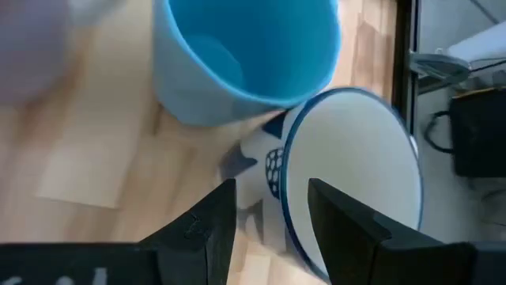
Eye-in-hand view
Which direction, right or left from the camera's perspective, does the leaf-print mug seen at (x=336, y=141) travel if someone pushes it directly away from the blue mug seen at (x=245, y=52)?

right

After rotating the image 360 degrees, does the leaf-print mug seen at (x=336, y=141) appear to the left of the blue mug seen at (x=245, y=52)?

no

